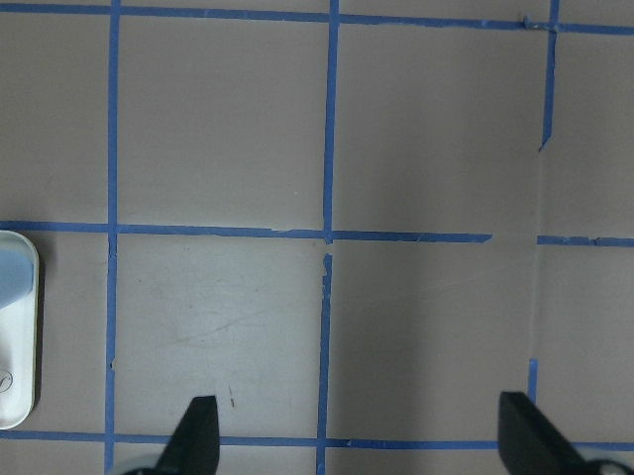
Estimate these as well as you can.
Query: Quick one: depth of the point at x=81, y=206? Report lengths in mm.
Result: Roughly 512 mm from the viewpoint.
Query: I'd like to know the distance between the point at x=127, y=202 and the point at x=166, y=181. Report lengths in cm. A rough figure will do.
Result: 5 cm or so.
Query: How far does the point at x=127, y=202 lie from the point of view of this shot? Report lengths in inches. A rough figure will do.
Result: About 20 in from the camera.
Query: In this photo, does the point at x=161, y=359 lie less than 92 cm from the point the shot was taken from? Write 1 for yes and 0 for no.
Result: 1
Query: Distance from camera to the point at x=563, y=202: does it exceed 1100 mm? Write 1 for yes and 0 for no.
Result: 0
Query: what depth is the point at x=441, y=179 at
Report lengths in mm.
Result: 518 mm, roughly.
